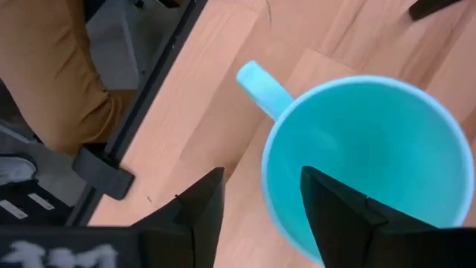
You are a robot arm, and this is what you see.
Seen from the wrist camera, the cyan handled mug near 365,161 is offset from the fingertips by 0.070 metres right.
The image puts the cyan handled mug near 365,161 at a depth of 0.153 metres.
